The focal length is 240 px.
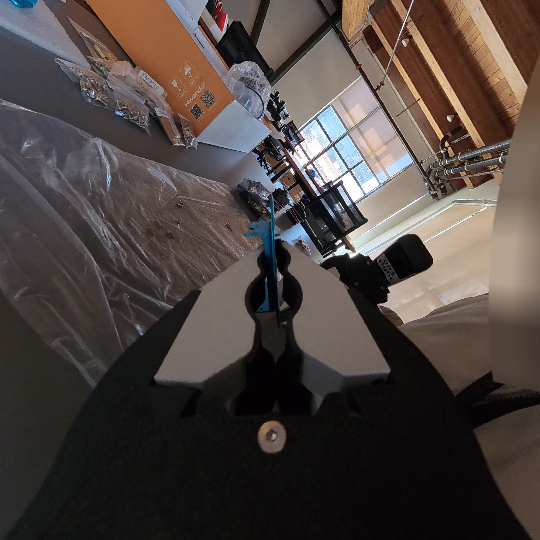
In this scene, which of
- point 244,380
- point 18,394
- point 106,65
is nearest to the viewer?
point 244,380

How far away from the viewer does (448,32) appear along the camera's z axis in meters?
3.449

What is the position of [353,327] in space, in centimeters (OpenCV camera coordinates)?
(2.8, 1.9, 7.9)

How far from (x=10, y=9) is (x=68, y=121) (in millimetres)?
104

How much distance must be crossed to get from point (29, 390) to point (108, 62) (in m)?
0.344

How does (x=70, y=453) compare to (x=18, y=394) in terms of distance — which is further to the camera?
(x=18, y=394)

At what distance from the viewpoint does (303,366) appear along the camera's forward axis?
7.0 cm

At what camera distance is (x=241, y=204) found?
40.2 centimetres

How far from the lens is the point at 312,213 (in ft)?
7.711

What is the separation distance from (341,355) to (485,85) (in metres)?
5.358

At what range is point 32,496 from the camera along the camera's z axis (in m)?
0.084

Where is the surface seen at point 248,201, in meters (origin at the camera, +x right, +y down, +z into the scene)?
(-0.035, -0.119, 0.424)

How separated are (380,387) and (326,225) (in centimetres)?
236.6

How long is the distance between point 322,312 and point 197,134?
0.379 metres

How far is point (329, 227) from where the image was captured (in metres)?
2.315

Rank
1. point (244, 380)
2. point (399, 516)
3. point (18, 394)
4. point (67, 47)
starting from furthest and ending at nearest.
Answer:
point (67, 47) → point (18, 394) → point (244, 380) → point (399, 516)

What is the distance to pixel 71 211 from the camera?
14.5 centimetres

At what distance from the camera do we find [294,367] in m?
0.078

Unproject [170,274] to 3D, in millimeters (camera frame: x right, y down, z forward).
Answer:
(-73, 3, 186)

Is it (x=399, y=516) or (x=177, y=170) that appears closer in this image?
(x=399, y=516)

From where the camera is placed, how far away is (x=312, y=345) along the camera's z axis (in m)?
0.073

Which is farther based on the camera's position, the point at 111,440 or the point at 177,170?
the point at 177,170

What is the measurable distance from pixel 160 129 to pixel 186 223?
0.153 metres
